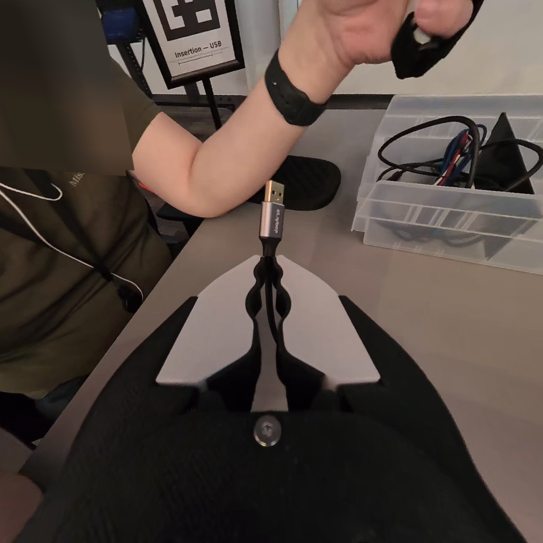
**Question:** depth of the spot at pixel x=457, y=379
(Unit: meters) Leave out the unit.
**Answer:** 0.204

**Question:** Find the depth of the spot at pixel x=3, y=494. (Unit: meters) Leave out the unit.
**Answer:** 0.185

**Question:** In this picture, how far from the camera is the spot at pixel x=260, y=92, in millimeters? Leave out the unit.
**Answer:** 218

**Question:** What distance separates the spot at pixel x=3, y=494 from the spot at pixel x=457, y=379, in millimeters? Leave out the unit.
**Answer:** 394

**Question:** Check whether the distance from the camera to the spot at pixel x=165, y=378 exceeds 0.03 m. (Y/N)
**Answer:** Y

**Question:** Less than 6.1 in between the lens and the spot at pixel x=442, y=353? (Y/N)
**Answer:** N

